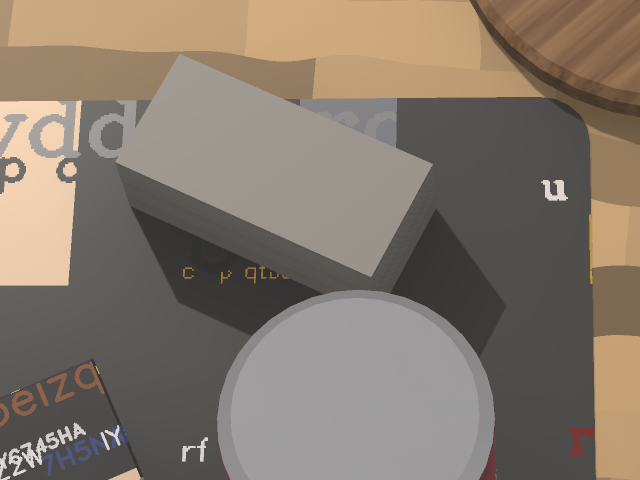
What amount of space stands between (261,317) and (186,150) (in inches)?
2.30

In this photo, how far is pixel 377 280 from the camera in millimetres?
776

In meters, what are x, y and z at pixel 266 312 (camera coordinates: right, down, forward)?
(-0.017, 0.023, 0.800)

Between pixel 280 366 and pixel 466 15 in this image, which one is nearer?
pixel 280 366

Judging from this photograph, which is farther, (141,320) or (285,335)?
(141,320)

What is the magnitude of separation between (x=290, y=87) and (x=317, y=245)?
8.0cm

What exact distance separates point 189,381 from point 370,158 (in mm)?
90

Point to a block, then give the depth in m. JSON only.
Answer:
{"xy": [276, 182], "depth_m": 0.782}

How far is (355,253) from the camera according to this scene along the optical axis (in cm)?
77.0

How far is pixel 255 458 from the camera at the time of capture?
66.5cm

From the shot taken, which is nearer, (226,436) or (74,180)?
(226,436)

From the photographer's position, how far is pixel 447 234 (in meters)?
0.81

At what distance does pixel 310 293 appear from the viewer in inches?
31.57

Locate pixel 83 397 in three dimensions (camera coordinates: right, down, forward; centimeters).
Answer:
(-6.8, 4.5, 72.2)

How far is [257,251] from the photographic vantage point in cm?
79.7

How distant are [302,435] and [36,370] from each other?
0.515 feet

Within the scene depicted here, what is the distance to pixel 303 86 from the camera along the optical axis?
2.730 feet

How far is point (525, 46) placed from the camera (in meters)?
0.82
